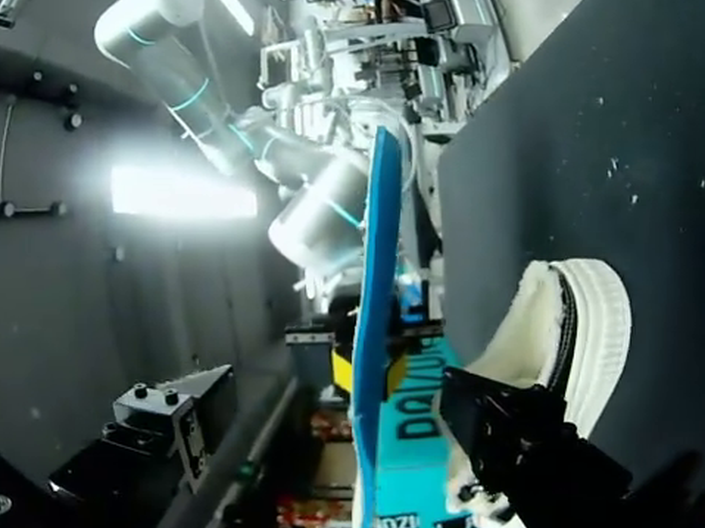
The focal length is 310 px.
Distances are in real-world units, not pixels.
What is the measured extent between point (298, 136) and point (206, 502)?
361.5 cm

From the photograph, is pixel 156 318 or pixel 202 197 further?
pixel 156 318

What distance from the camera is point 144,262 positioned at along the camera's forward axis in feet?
8.850

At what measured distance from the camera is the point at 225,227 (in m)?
4.247

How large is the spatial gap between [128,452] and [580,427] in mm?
204

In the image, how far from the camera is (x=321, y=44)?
146.2 centimetres

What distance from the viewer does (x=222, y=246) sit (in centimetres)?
414.5

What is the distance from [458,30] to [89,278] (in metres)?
3.286

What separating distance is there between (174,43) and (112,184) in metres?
1.617

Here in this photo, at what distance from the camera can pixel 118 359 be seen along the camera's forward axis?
2.241 metres

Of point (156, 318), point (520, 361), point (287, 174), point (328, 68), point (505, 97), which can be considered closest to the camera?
point (520, 361)

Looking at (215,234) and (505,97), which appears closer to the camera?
(505,97)

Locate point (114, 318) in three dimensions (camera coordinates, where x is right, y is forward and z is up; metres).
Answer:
(-2.213, 2.244, -0.512)

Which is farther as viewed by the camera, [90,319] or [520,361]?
[90,319]

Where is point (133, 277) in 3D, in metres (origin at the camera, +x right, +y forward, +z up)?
(-2.166, 2.528, -0.132)

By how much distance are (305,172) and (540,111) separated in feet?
1.075

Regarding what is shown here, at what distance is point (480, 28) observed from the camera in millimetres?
1289

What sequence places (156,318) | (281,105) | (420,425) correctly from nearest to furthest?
(420,425) → (281,105) → (156,318)

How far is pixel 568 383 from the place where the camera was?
131mm

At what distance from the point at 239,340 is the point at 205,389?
4887mm

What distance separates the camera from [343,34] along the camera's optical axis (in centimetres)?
164.2

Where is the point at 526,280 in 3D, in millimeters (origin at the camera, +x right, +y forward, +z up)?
(109, 173, -10)

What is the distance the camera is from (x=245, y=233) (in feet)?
15.638
